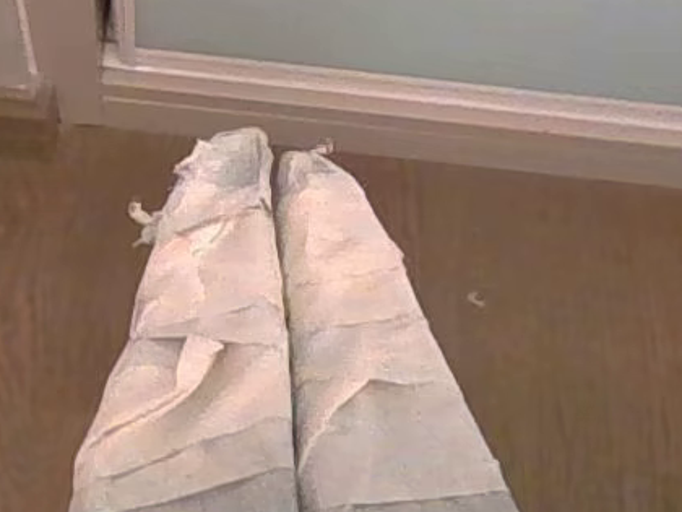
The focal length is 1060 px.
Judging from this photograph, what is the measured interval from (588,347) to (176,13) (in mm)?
392

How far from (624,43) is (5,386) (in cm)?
49.2

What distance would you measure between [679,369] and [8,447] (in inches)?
19.47

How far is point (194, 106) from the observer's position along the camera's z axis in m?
0.812

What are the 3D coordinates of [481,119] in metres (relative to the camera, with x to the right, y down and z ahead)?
(0.101, -0.104, 0.825)

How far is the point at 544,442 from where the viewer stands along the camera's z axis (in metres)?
0.792

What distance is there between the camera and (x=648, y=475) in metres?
0.796

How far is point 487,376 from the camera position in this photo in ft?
2.634

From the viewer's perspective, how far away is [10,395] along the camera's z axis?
2.404 ft

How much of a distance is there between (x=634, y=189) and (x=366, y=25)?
288 millimetres

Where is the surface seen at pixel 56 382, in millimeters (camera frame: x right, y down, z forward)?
(-207, 92, 743)

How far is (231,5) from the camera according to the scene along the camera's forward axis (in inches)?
27.79

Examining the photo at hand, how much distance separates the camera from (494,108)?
818 millimetres

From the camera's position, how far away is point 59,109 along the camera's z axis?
0.811m

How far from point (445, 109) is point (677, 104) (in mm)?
168

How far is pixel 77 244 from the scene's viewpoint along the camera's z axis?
0.787 m

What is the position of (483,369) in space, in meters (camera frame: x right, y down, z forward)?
(0.099, 0.083, 0.805)
